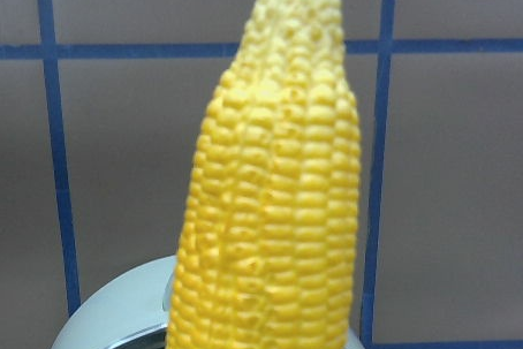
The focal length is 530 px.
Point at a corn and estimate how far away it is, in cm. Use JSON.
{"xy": [263, 289], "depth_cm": 12.2}
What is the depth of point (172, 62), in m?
0.377
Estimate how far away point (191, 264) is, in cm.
12.9
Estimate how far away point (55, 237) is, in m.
0.404
